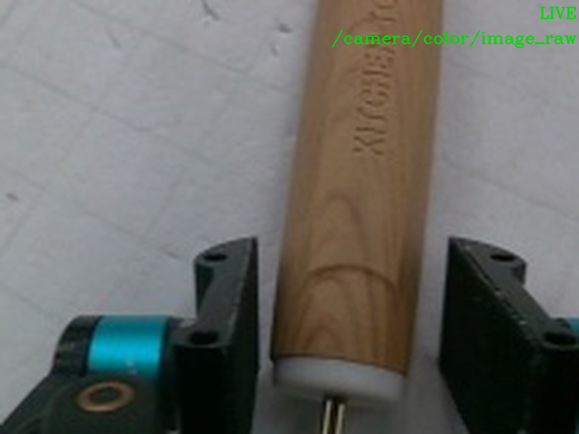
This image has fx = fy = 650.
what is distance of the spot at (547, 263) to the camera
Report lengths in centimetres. 11.4 centimetres
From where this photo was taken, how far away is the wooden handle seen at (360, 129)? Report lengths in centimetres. 10.6 centimetres
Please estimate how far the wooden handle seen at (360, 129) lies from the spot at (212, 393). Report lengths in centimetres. 5.4 centimetres
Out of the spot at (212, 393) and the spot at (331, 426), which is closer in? The spot at (212, 393)
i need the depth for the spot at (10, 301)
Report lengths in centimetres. 11.9 centimetres
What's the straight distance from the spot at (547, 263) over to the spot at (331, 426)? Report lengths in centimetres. 5.0 centimetres
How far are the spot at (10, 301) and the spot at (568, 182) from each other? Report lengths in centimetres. 10.6 centimetres
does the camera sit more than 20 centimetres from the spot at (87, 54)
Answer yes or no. No
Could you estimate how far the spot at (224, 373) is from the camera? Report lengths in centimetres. 6.8 centimetres
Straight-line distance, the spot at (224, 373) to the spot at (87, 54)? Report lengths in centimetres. 9.3 centimetres
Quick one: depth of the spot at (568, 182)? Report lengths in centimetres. 11.9 centimetres
